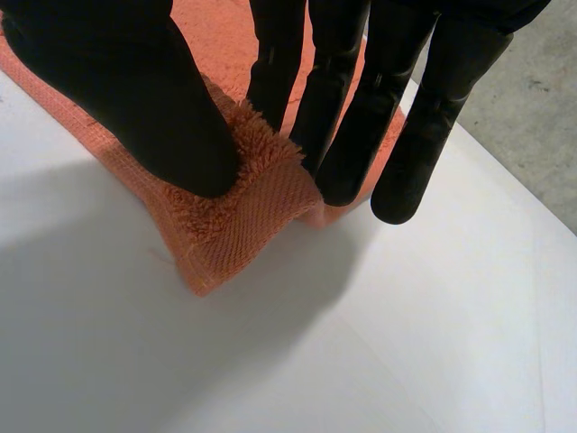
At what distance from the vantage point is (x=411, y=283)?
17.4 centimetres

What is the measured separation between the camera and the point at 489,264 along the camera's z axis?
24.3 cm

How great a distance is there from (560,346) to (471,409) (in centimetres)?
13.2

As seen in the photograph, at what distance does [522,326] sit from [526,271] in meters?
0.085

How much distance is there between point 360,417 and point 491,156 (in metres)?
0.548

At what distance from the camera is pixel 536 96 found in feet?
1.685

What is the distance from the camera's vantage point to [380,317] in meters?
0.148

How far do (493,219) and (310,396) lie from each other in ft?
0.920

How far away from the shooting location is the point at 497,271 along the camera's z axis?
243 millimetres

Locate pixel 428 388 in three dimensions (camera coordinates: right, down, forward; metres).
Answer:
(0.056, 0.068, 0.137)

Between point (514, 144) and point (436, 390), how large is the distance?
531 mm

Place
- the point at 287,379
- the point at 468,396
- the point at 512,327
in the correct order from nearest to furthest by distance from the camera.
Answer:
the point at 287,379 → the point at 468,396 → the point at 512,327

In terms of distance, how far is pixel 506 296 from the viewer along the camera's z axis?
0.742ft

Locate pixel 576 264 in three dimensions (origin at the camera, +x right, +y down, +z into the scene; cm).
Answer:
(32.7, 5.8, 39.5)

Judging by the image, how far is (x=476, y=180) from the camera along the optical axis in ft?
1.252

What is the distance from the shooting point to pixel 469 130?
0.571 metres

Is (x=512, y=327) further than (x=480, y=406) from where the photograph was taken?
Yes

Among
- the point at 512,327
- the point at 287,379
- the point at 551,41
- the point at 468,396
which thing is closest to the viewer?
the point at 287,379

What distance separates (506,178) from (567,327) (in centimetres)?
29.4

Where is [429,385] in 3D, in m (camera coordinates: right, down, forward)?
(0.057, 0.068, 0.138)

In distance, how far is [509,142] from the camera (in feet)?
1.796

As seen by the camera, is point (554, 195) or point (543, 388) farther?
point (554, 195)
